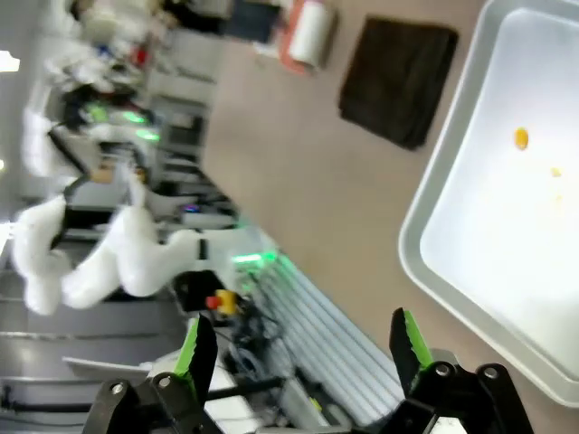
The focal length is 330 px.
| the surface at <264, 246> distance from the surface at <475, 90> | 0.70 meters |
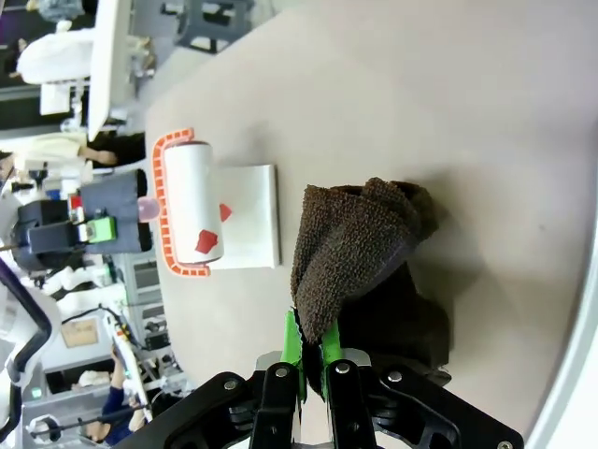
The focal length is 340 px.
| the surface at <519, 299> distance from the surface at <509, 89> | 0.13 meters |
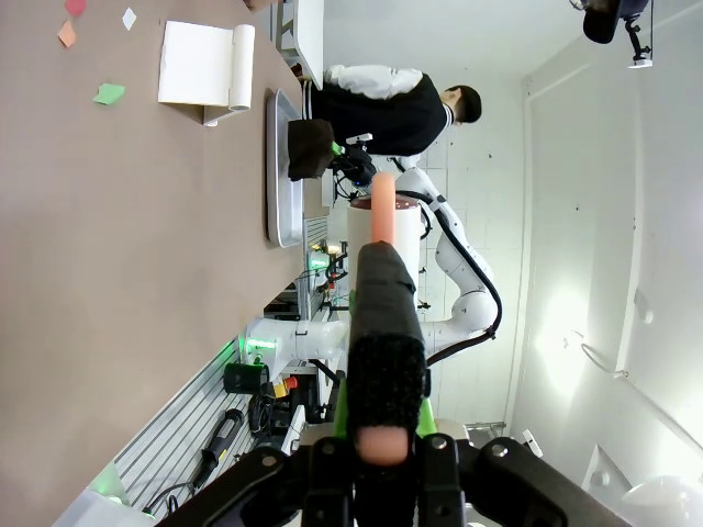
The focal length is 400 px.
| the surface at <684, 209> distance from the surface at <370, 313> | 2.31 meters |
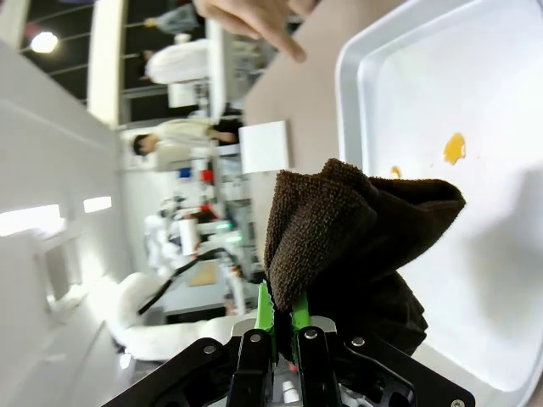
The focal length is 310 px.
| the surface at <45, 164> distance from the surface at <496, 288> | 3.51 meters |
